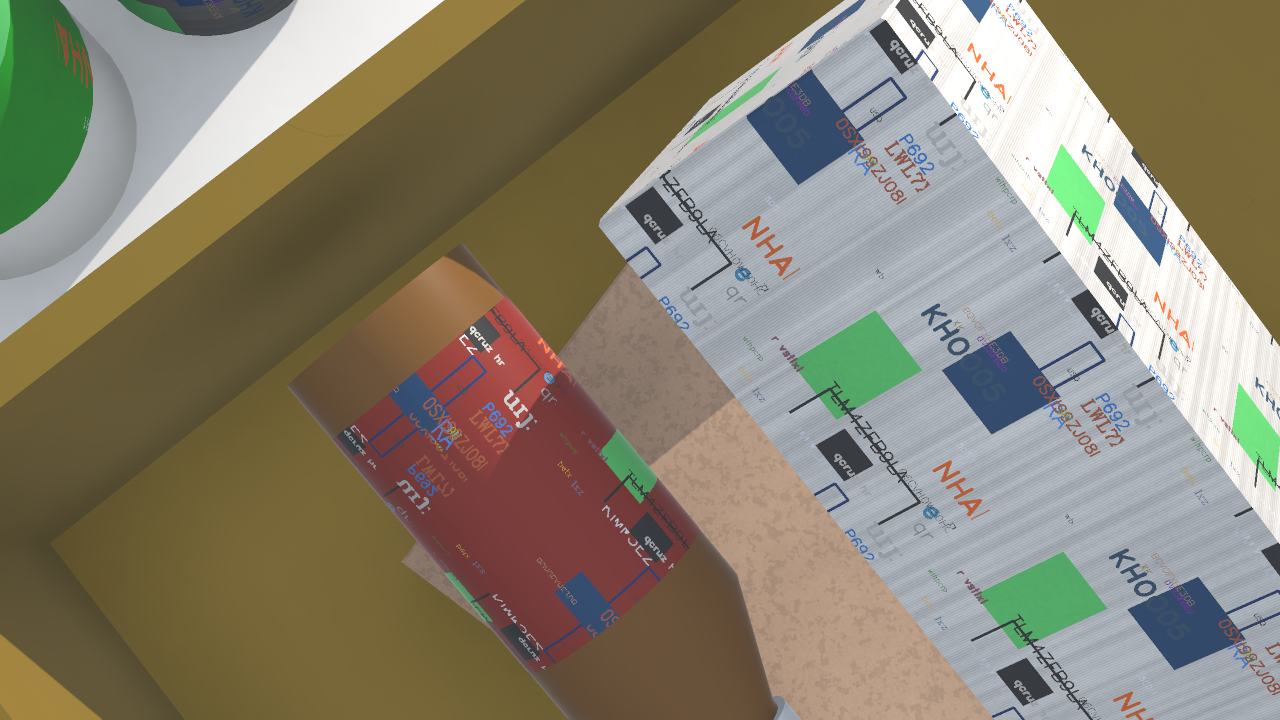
nearest to cam (the surface at (1027,131)|the surface at (1278,16)) = the surface at (1027,131)
the surface at (1094,431) vs the surface at (68,163) nearer = the surface at (1094,431)
the surface at (94,458) z-depth = 0.44 m
